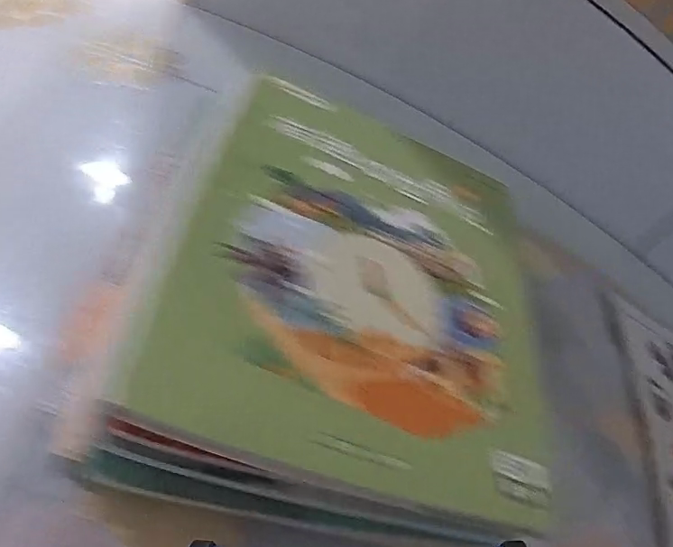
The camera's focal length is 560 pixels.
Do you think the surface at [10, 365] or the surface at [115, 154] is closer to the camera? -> the surface at [10, 365]
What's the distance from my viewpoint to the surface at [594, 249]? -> 45.8 cm
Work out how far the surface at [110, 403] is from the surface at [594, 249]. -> 43.2 cm
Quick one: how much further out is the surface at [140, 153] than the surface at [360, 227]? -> 4.6 cm
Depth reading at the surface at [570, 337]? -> 34.7 cm
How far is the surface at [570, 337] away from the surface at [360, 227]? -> 19.3 cm
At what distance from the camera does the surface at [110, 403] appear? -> 14.2 cm
